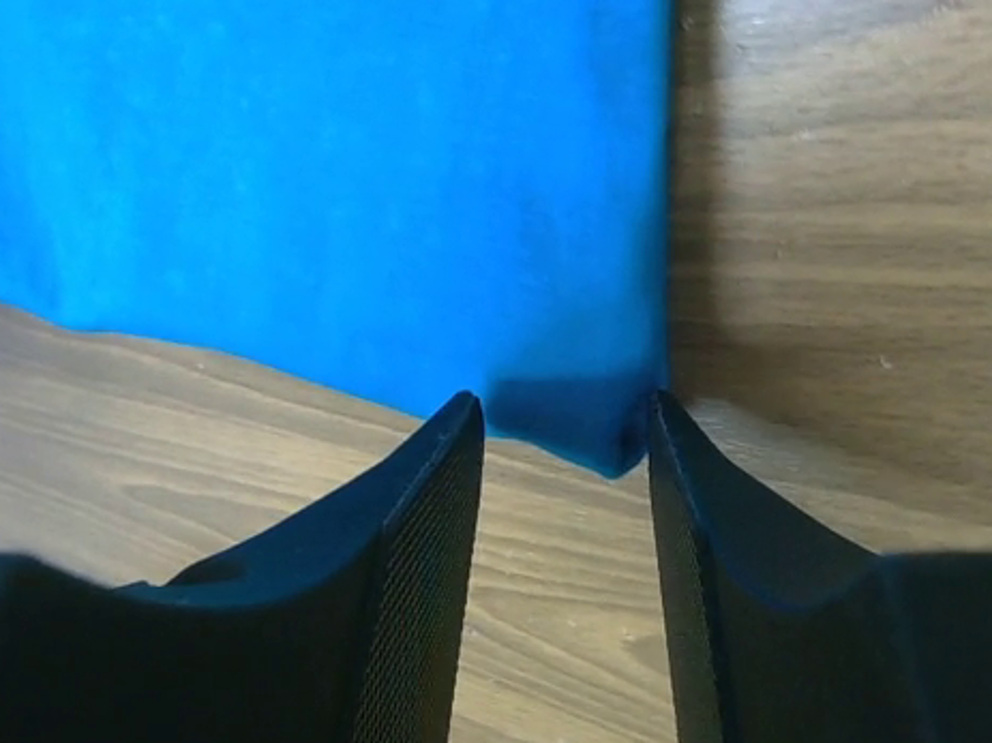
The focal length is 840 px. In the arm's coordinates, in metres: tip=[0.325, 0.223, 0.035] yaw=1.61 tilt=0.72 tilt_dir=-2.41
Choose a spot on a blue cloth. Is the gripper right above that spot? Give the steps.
Blue cloth: pixel (286, 65)
Spot straight below the gripper: (562, 410)
Offset right in the image ≈ -0.056 m
Offset up in the image ≈ 0.059 m
Image right, in the arm's axes = (cos(yaw), sin(yaw)) = (cos(1.61), sin(1.61)) = (-0.039, 0.999)
Image up, in the arm's axes = (-sin(yaw), cos(yaw)) = (-0.999, -0.039)
Move = offset right · image right + offset up · image up = -0.056 · (-0.039, 0.999) + 0.059 · (-0.999, -0.039) = (-0.057, -0.058) m
New position = tip + move = (0.325, 0.223) + (-0.057, -0.058) = (0.268, 0.165) m
Length of the move = √((-0.057)² + (-0.058)²) = 0.081 m
Lined up (within 0.02 m)? 0.081 ≥ 0.02, so no
